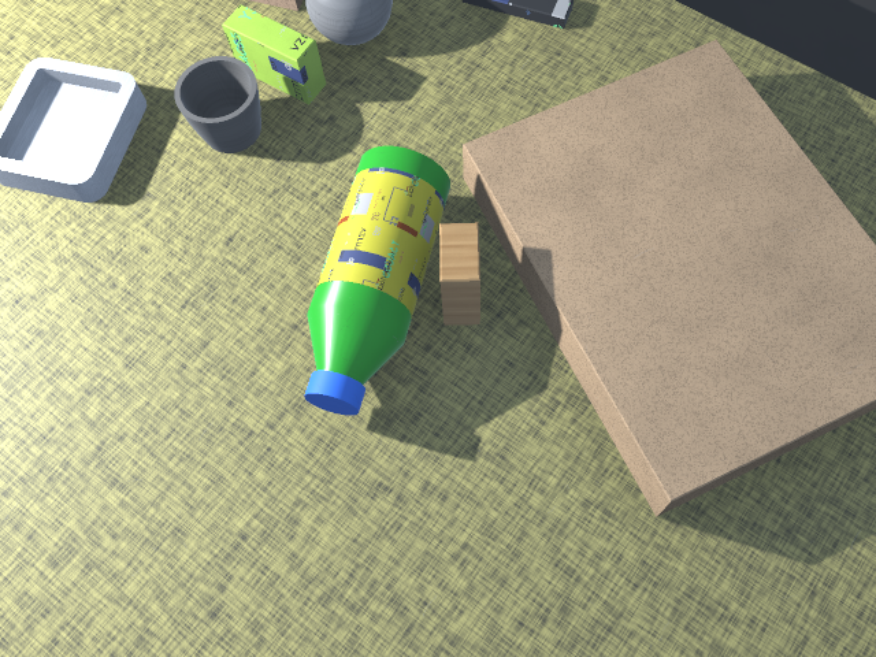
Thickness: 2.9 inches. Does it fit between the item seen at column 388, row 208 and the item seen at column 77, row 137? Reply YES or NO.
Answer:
YES
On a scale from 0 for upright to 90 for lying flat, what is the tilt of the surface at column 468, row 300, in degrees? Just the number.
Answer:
0
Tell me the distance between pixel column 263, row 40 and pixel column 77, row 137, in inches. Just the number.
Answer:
5.4
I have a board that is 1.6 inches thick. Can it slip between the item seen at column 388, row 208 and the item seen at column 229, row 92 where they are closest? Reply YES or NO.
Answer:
YES
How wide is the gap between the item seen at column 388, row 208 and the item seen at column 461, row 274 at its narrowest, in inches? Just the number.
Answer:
0.2
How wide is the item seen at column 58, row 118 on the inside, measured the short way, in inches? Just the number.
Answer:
2.4
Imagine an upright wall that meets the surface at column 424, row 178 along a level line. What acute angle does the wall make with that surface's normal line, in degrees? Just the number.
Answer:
38
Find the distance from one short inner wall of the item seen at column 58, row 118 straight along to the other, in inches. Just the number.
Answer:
2.8
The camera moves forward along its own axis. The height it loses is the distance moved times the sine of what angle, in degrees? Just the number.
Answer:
66
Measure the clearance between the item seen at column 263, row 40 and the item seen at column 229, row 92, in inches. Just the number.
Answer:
0.6
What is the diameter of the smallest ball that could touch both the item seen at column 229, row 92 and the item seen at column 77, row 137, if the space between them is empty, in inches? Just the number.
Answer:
1.5
